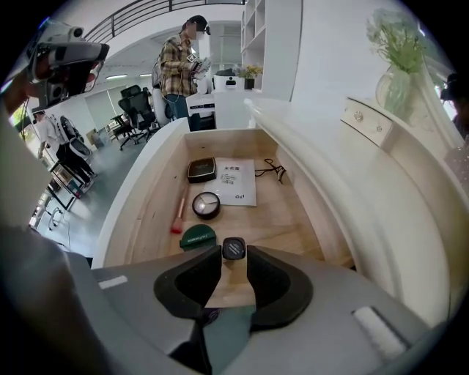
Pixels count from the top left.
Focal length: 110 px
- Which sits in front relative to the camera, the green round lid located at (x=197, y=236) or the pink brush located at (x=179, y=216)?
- The green round lid.
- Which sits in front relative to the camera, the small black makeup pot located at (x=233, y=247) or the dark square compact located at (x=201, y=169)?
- The small black makeup pot.
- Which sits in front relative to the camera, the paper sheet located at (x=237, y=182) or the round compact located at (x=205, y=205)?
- The round compact.
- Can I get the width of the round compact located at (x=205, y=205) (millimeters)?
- About 50 mm.
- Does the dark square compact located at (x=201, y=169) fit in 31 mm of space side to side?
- No.
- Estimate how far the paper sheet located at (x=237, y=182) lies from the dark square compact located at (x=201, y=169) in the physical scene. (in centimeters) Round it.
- About 9 cm.
